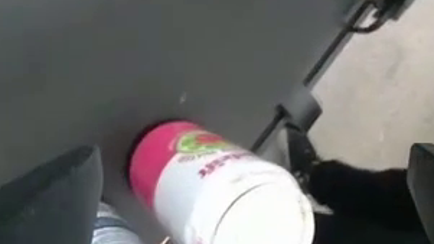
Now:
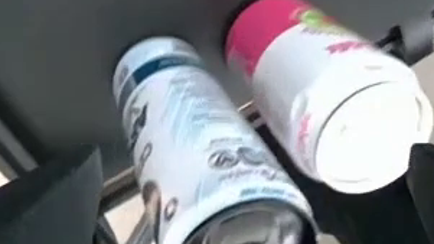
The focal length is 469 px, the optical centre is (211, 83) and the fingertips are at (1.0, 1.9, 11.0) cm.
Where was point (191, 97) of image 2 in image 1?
out of view
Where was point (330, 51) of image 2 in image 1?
[202, 174]
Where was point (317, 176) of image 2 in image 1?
out of view
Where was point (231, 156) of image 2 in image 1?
out of view
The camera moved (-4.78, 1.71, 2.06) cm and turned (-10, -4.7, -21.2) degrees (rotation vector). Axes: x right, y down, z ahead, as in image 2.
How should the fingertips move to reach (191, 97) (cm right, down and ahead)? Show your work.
Match in image 1: out of view, so can't triangulate
Depth: about 22.5 cm
Right of the camera = (x - centre x) * depth / focal length = (191 - 211) * 22.5 / 469 = -1.0 cm
Down from the camera = (y - centre y) * depth / focal length = (97 - 83) * 22.5 / 469 = 0.7 cm
From the fingertips = (right, down, depth) - fingertips = (-1.0, 0.7, 22.5) - (1.0, 1.9, 11.0) = (-2.0, -1.2, 11.5) cm
If I closed now, would that point be between the fingertips? no
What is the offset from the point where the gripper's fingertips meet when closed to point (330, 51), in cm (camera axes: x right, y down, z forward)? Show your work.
Match in image 1: (202, 174)
Lens distortion: small
Without the rotation = (202, 174) rotated by (10, 4.7, 21.2) degrees = (223, 91)
Parallax in x = 223 - 330 = -107 px
Pixels from centre = 223 - 211 = 12 px
Depth = (focal length * move right - pixels from centre * move ahead) / parallax = (469 * (-4.78) - 12 * 2.06) / (-107) = (-2241.82 - 24.72) / (-107) = -2266.54 / (-107) = 21.2 cm
Right of the camera = (x - centre x) * depth / focal length = (330 - 211) * 21.2 / 469 = 5.4 cm
Down from the camera = (y - centre y) * depth / focal length = (51 - 83) * 21.2 / 469 = -1.4 cm
From the fingertips = (right, down, depth) - fingertips = (5.4, -1.4, 21.2) - (1.0, 1.9, 11.0) = (4.4, -3.3, 10.2) cm
If I closed now, would that point be between the fingertips? no
